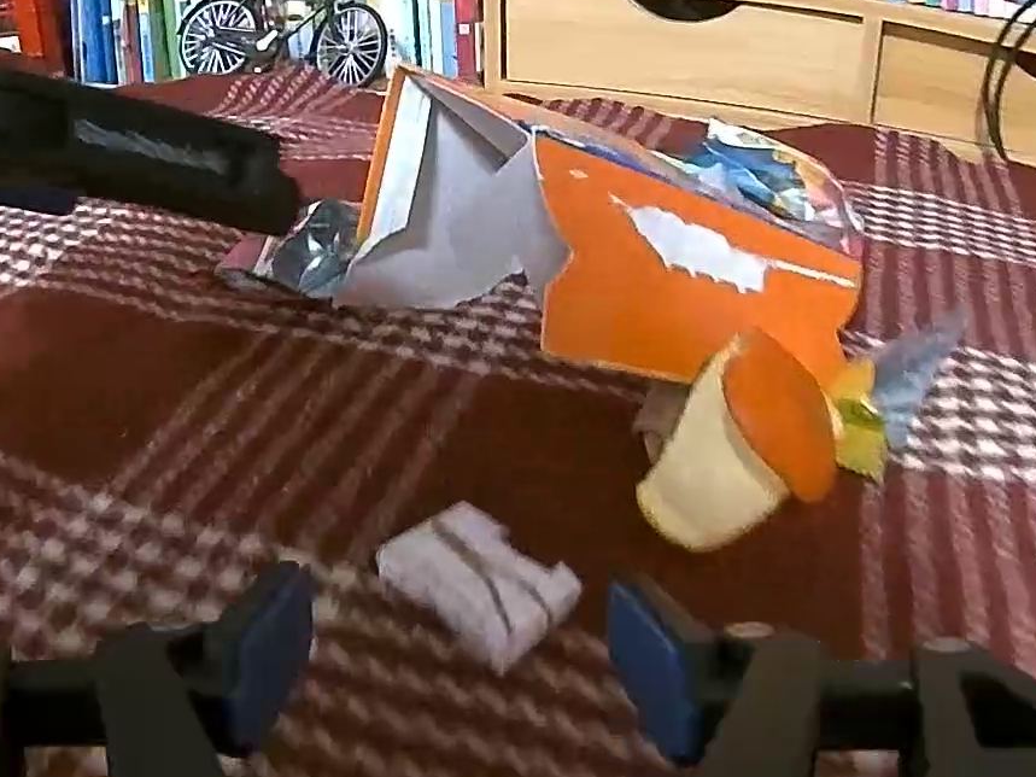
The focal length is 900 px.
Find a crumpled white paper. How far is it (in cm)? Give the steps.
Location: (480, 583)
Edge pixels: (444, 621), (508, 537)
Size in the image = sqrt((508 - 444)^2 + (621 - 537)^2) = 106 px
Actual size ≈ 2.4 cm
Depth = focal length * actual size / size in the image = 900 * 2.4 / 106 = 20.4 cm
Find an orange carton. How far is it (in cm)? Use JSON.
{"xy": [667, 275], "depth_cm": 22.1}
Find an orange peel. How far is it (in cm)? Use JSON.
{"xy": [739, 456], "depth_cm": 21.7}
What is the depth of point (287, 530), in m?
0.223
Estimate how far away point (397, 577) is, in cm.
20.3
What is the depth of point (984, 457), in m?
0.236
